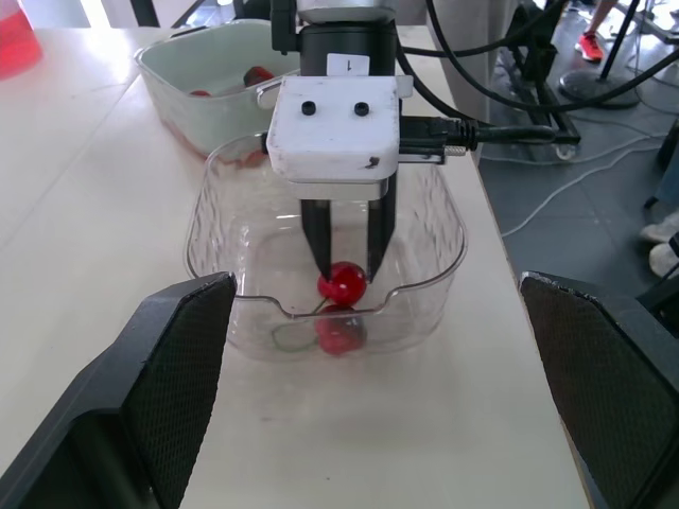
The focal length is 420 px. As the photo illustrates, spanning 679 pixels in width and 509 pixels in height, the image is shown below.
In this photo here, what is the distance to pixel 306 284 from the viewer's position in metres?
0.288

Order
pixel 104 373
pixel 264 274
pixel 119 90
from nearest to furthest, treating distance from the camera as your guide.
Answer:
pixel 104 373 → pixel 264 274 → pixel 119 90

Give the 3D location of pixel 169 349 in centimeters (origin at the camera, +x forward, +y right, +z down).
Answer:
(6.7, -2.8, 1.5)

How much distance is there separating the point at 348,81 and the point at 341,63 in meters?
0.034

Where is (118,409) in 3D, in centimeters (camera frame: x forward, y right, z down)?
(5.6, -3.0, 2.1)

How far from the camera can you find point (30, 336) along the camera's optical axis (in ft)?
0.869

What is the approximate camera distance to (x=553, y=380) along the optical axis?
86mm

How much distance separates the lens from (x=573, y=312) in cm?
7.9

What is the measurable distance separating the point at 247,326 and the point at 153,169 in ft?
0.767

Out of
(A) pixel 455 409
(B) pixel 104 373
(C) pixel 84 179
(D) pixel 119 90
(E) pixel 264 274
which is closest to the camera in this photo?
(B) pixel 104 373

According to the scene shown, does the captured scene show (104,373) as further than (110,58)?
No

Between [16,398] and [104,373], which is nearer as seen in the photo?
[104,373]

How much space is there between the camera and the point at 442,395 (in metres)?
0.234

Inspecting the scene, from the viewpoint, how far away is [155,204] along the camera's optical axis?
35.3cm

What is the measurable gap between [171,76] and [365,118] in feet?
1.175

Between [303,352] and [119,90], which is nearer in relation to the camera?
[303,352]

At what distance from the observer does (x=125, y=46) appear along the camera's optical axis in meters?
0.600

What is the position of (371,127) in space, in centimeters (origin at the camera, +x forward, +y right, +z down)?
(14.6, 1.0, -4.5)

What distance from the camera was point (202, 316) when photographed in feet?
0.262

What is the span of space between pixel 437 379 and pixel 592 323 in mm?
177

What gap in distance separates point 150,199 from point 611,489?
14.50 inches

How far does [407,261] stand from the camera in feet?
0.983

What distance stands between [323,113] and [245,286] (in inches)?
6.44
